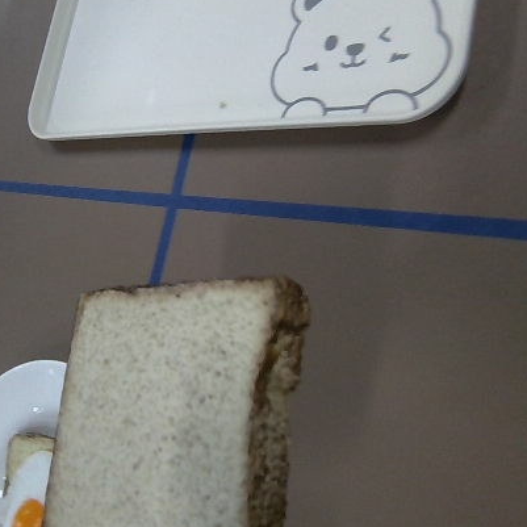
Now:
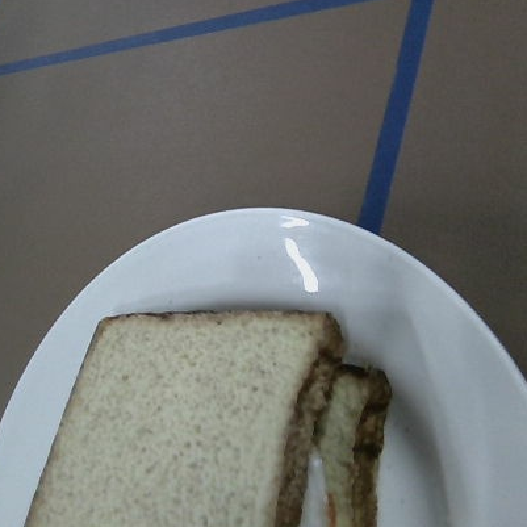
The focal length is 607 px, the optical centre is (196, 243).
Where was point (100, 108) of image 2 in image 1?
[3, 236]
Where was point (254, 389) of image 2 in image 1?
moved
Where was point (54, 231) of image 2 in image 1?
out of view
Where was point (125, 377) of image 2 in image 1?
moved
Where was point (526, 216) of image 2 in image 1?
hidden
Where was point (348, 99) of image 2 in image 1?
[131, 274]
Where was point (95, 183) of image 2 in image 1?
[0, 296]
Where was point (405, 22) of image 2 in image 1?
[161, 228]
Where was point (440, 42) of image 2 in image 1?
[175, 249]
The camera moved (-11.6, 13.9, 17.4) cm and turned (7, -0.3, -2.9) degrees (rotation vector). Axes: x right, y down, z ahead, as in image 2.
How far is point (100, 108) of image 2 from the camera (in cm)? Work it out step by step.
Match in image 1: (3, 236)
Lens distortion: small
Corrected for the turn = (3, 236) rotated by (-7, 0.3, 2.9) degrees = (4, 301)
Parallax in y = 301 − 108 = 193 px
Pixels from centre = 301 − 243 = 58 px
Depth = (focal length × move down − pixels from centre × move ahead) / parallax = (607 × 13.9 − 58 × 17.4) / 193 = (8437.3 − 1009.2) / 193 = 7428.1 / 193 = 38.5 cm
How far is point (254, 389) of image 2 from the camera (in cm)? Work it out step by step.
Match in image 1: it moved, so can't triangulate
Depth by eye ≈ 18.6 cm
